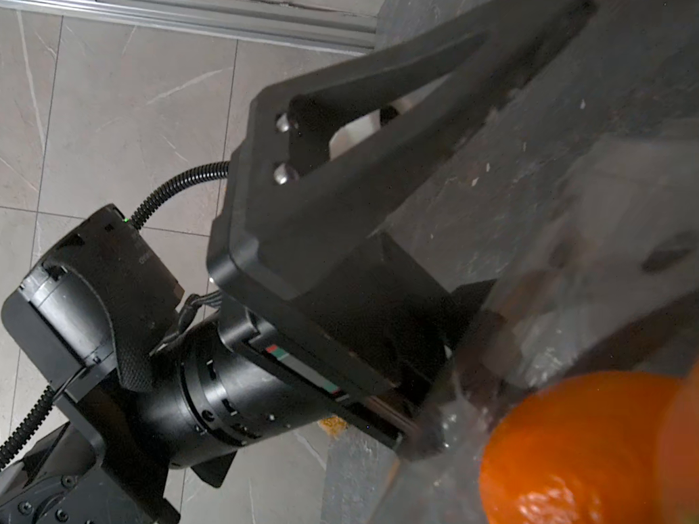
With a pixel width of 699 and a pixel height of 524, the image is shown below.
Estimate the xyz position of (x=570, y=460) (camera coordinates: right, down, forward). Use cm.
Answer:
(5.1, 4.6, 12.9)

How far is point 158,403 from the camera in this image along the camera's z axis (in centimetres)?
17.2

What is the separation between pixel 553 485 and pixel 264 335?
3.12 inches

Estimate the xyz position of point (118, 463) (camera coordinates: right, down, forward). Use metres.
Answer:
(-0.094, 0.078, 0.166)

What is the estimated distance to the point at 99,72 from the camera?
0.577 metres

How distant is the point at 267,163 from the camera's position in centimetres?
11.7

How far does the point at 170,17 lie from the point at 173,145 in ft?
0.519

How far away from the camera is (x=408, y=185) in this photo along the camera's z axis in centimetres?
10.9

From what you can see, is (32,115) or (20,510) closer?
(20,510)

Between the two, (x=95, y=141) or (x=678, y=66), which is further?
(x=95, y=141)

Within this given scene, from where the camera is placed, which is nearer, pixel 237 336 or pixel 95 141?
pixel 237 336

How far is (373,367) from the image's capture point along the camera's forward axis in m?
0.141

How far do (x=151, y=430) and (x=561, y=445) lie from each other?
0.463ft

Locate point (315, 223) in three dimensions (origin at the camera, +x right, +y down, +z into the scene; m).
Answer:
(-0.009, -0.008, 0.107)

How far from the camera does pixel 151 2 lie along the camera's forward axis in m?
0.584

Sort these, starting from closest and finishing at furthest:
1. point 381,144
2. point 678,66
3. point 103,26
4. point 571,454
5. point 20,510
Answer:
point 381,144 → point 571,454 → point 20,510 → point 678,66 → point 103,26

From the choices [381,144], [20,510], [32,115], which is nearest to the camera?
[381,144]

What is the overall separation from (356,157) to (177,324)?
12.2cm

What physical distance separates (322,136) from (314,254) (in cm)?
3.7

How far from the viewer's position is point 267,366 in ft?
0.437

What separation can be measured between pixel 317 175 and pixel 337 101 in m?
0.031

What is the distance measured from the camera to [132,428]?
0.176m

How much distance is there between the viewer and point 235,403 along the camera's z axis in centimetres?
16.5
